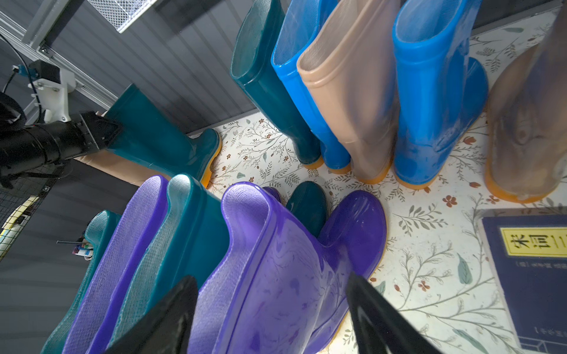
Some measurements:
Question: my fingertips and the bright blue boot seen at <441, 79>, less than 29 cm apart? Return a boolean.
Answer: true

Question: Does the extended centerline of the gripper come within 2 cm of the glossy purple rubber boot seen at <272, 305>? Return a boolean.
Answer: false

Question: How far ahead, along the approach direction, is the glossy purple rubber boot seen at <272, 305> from the gripper fingers, in cm? Tell me briefly.
Answer: It's 2.2 cm.

